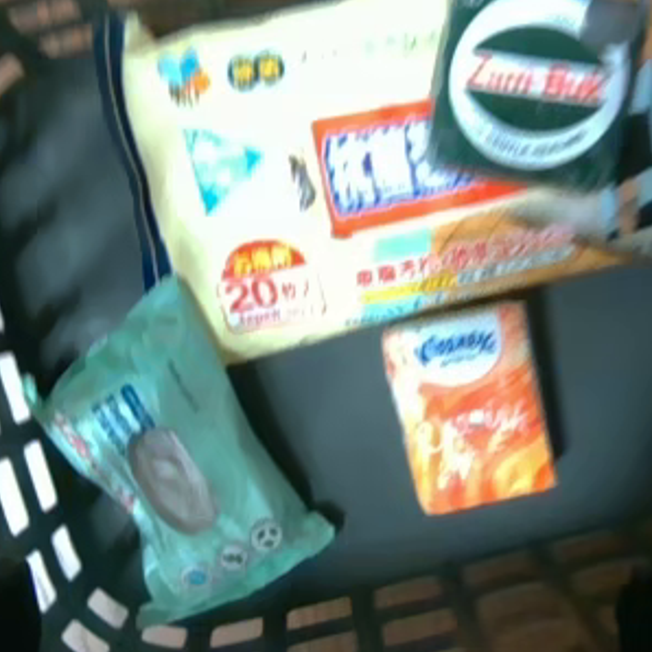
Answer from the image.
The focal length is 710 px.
- To carry something from the orange tissue pack at 460,366 over to the pale green wipes pack at 138,414, which direction in the camera image does the arm travel, left or right?
= left
- Suppose you stand behind the camera facing the same way. Which shoulder, left or right, is the orange tissue pack at 460,366 farther from?
= left
